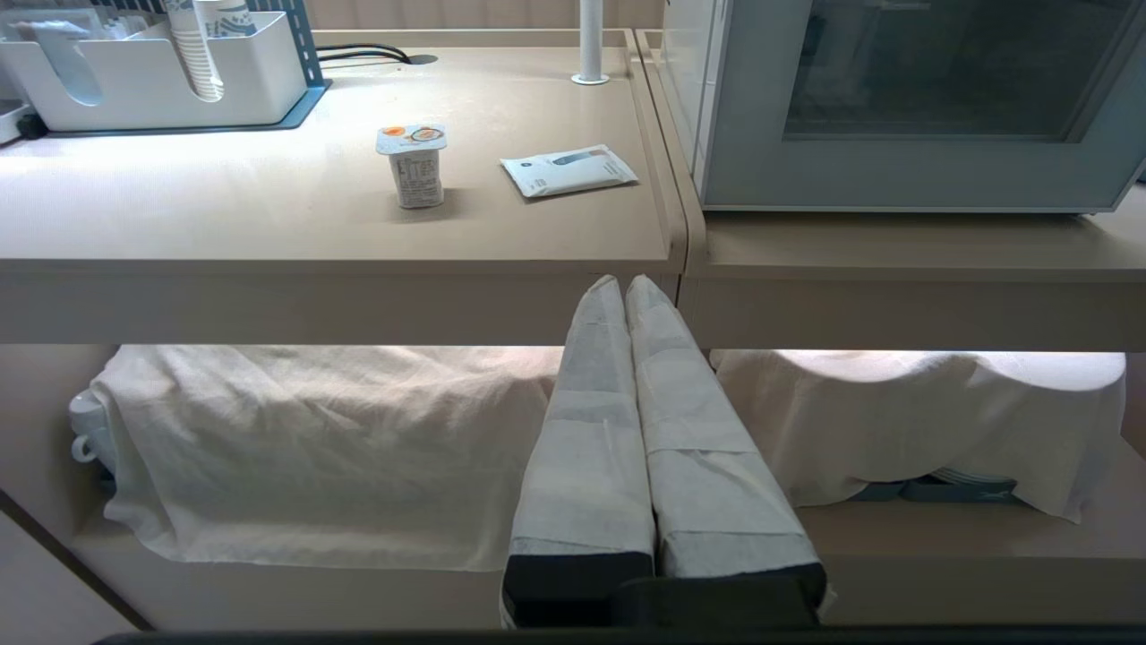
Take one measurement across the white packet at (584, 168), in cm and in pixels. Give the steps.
Actual size ≈ 12.3 cm
Edge pixels: (513, 179), (625, 163)
Size in the image = sqrt((625 - 513)^2 + (179 - 163)^2) = 113 px
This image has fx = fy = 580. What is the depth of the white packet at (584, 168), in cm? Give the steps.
Distance from the camera = focal length * actual size / size in the image = 580 * 12.3 / 113 = 63.1 cm
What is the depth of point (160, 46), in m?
0.663
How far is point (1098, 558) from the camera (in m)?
0.839
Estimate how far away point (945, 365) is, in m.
0.756
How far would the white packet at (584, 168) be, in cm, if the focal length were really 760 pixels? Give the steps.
Distance from the camera = focal length * actual size / size in the image = 760 * 12.3 / 113 = 82.7 cm
